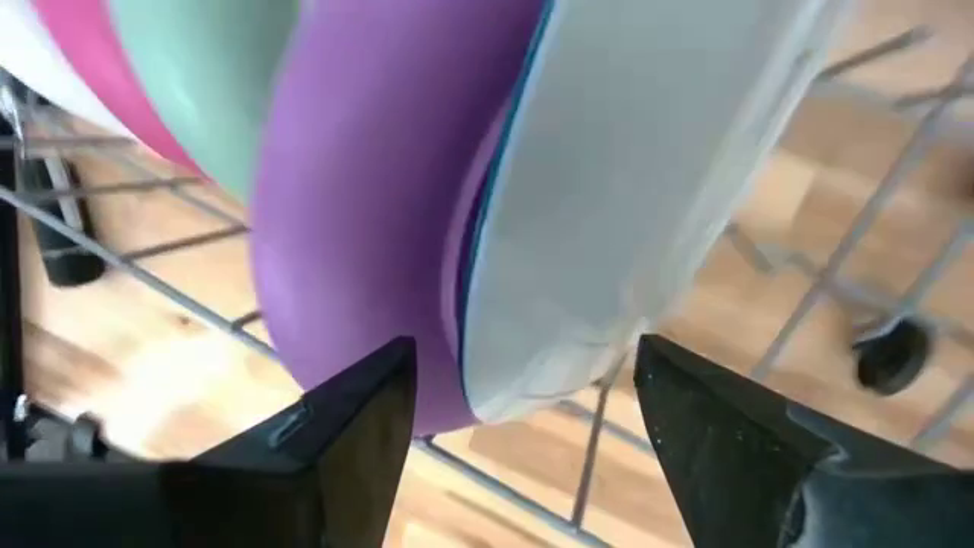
From the wrist camera's point of view, how high or low is the white plate seen at x=32, y=58 relative to the gripper's aim, in centimetres?
up by 6.4 cm
Should the hand be moved left or right to match up with the white plate seen at x=32, y=58?
left
What's the along-axis gap between the gripper tips and the white plate seen at x=32, y=58, in centimetres?
7.1 cm
